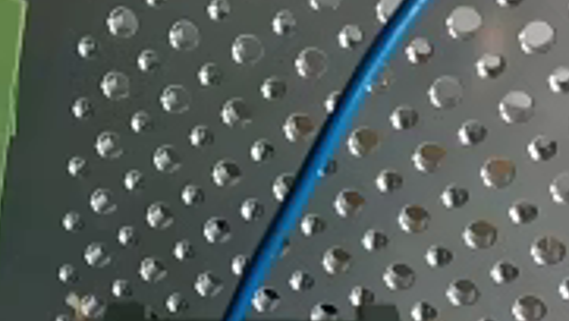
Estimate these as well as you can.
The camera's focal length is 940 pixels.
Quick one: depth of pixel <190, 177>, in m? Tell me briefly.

From the viewpoint of this photo, pixel <190, 177> is 0.302m away.

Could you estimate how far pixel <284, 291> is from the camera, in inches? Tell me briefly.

The depth of pixel <284, 291> is 12.1in.

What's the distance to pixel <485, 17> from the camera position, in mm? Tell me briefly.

Seen from the camera, pixel <485, 17> lies at a depth of 270mm.

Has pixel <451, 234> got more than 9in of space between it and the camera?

yes

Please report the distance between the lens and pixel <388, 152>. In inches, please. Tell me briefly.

The estimated depth of pixel <388, 152> from the camera is 11.3in.

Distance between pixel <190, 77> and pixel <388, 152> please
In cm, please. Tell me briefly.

From pixel <190, 77> to pixel <388, 152> it is 6.5cm.

